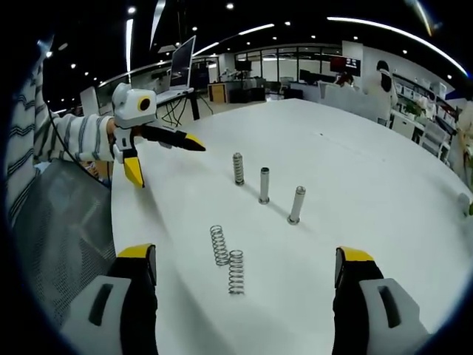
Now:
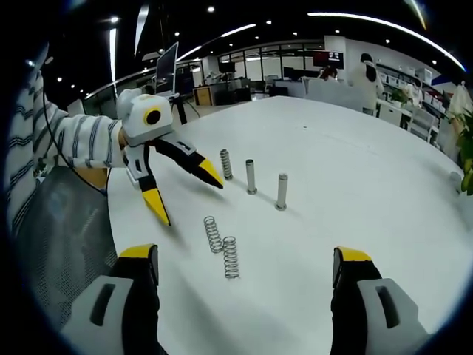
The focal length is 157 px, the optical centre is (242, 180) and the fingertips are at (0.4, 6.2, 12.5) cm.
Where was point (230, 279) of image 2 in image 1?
[233, 295]
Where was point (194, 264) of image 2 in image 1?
[197, 271]
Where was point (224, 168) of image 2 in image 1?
[236, 173]
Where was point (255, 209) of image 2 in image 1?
[265, 220]
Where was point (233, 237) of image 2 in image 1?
[241, 250]
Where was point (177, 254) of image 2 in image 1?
[179, 259]
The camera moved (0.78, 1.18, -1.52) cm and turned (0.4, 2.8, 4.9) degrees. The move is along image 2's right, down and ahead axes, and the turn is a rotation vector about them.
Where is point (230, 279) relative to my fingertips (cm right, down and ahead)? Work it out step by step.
Same point in image 1: (233, 295)
Lens distortion: too large to triangulate
Depth by eye ≈ 14.9 cm
Right of the camera ≈ -1.3 cm
Down from the camera ≈ 11.0 cm
Offset = (right, down, depth) - fingertips = (-1.3, 11.0, 14.9) - (0.4, 6.2, 12.5) = (-1.7, 4.8, 2.4) cm
Would the fingertips close on that exact spot? no
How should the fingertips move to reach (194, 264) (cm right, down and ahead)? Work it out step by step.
Same point in image 1: (197, 271)
Lens distortion: too large to triangulate
Depth by eye ≈ 16.6 cm
Right of the camera ≈ -5.8 cm
Down from the camera ≈ 10.2 cm
Offset = (right, down, depth) - fingertips = (-5.8, 10.2, 16.6) - (0.4, 6.2, 12.5) = (-6.2, 4.0, 4.1) cm
Would the fingertips close on that exact spot? no
